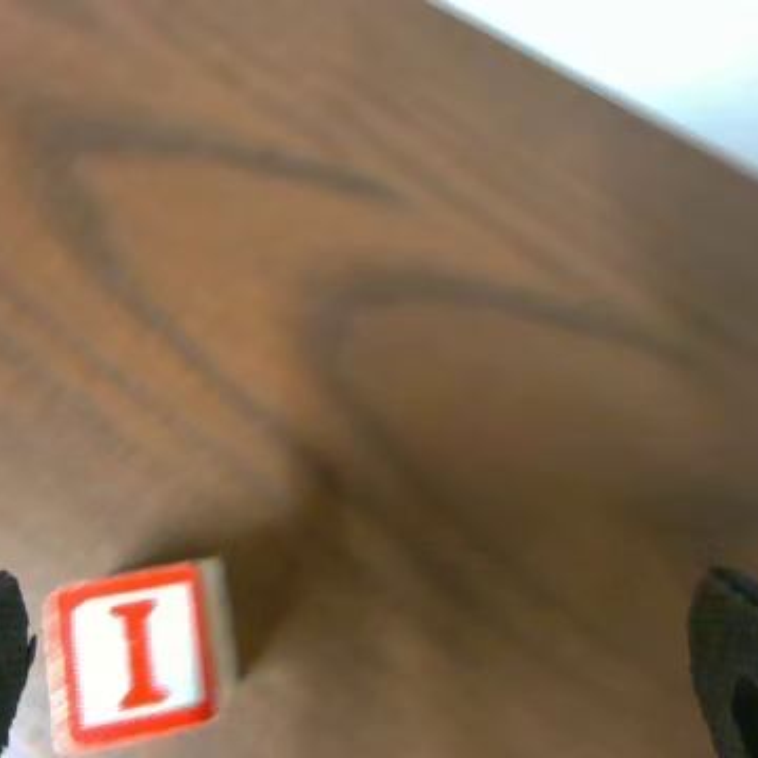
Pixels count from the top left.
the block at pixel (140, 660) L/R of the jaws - left
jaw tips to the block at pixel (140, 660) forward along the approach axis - 0.023 m
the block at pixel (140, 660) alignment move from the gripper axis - left by 0.040 m, down by 0.032 m
